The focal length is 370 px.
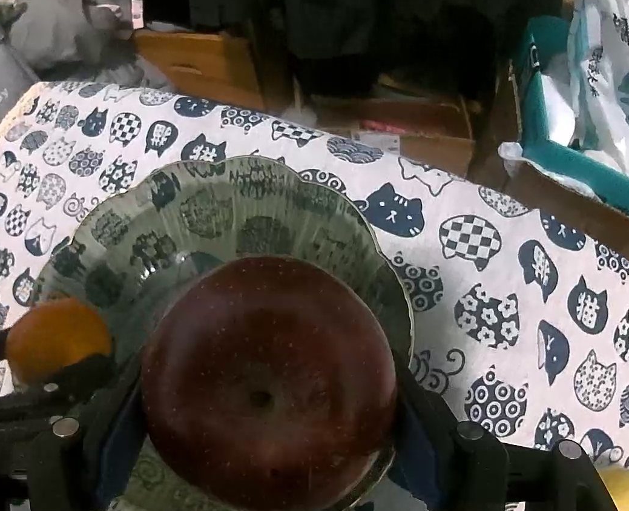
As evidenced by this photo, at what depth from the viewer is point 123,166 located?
29.4 cm

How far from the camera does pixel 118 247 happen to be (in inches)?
10.49

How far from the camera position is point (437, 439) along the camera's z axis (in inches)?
2.87

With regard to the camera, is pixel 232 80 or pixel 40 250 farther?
pixel 232 80

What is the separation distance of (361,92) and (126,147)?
507 mm

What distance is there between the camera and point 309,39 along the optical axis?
391 mm

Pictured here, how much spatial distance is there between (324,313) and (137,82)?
2.759 ft

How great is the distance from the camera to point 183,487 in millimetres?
185

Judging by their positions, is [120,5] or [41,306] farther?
[120,5]

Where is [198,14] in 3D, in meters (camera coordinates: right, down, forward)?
(-0.158, -0.358, 0.449)

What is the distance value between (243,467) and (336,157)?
216 millimetres

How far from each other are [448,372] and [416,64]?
0.63 meters

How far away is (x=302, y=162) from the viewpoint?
257 millimetres

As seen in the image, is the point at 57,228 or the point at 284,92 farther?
the point at 284,92

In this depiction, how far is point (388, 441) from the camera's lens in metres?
0.09

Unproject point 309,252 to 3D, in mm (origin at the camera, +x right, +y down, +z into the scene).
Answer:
(-3, -2, 237)

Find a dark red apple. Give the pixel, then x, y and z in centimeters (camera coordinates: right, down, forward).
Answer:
[268, 383], at (-1.0, 2.8, 7.7)

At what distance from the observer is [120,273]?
259 mm
